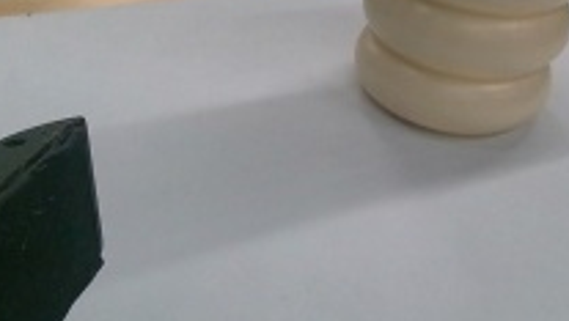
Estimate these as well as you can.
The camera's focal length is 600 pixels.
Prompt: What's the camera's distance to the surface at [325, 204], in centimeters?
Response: 25.1 cm.

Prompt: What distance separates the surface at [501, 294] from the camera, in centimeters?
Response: 21.7 cm.

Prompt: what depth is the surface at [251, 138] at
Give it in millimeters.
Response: 283 mm.

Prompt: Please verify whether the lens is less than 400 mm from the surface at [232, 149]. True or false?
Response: True.

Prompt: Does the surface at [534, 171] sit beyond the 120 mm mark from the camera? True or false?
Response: True.

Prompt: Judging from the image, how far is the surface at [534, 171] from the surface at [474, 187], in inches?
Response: 1.4 in.

